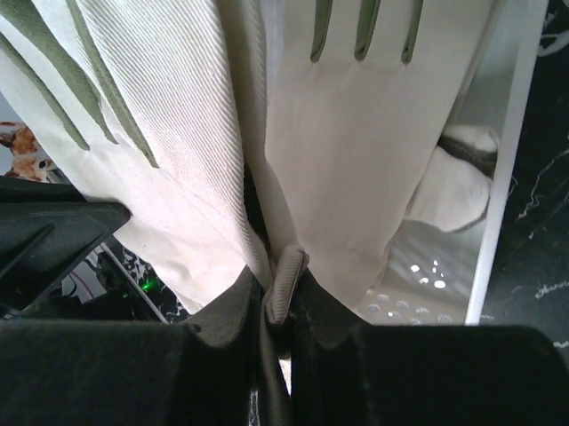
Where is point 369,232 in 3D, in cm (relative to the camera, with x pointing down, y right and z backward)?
(1.0, 5.6, -23.3)

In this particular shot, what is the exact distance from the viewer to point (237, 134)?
81 millimetres

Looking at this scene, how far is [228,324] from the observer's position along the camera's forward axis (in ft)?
0.249

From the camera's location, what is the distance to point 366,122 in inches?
8.91

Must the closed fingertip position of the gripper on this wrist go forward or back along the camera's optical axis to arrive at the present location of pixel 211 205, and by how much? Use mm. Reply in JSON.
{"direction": "back", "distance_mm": 48}

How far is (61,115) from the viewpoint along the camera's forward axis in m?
0.138

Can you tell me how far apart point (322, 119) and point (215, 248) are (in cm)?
14.0

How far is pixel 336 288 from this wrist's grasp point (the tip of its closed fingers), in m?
0.114

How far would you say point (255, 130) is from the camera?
8.9 cm

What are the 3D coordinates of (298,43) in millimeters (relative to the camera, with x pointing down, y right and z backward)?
(-119, 9, -237)

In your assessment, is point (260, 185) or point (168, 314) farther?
point (168, 314)

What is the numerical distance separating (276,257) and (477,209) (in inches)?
4.56

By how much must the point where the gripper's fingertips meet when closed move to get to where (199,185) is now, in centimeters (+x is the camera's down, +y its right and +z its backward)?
(-2.8, -2.1, 5.2)

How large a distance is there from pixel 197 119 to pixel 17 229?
143 millimetres

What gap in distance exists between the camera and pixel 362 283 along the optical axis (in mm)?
251

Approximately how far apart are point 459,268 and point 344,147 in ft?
0.366

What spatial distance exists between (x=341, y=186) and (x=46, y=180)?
66.3cm

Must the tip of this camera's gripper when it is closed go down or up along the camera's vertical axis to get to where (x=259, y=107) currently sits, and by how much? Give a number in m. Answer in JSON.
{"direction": "up", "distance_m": 0.047}

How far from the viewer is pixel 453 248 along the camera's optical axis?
0.227 metres

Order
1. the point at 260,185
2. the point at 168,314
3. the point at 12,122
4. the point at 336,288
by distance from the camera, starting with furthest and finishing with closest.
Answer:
the point at 12,122, the point at 168,314, the point at 336,288, the point at 260,185

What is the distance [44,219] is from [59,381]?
0.565 ft

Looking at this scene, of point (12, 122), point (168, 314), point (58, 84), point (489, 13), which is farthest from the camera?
point (12, 122)

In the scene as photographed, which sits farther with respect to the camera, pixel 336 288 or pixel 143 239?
pixel 336 288

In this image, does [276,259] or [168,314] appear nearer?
[276,259]

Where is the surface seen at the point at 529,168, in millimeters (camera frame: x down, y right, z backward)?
(-28, 142, -201)

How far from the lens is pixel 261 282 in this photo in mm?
107

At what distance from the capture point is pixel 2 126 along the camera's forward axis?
0.563 metres
